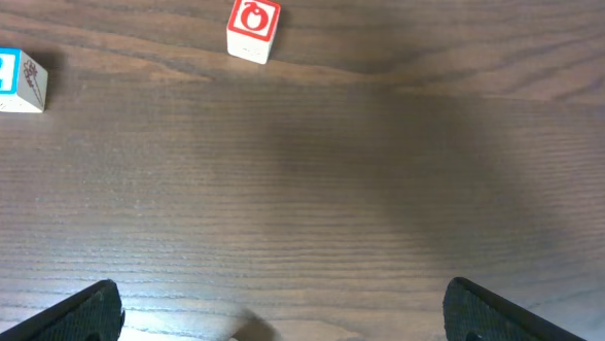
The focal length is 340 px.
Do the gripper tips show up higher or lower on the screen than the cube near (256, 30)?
lower

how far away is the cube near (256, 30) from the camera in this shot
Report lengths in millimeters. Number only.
218

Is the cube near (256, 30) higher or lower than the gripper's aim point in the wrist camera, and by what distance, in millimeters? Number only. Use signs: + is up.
72

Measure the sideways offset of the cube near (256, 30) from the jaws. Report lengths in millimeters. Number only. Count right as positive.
-15

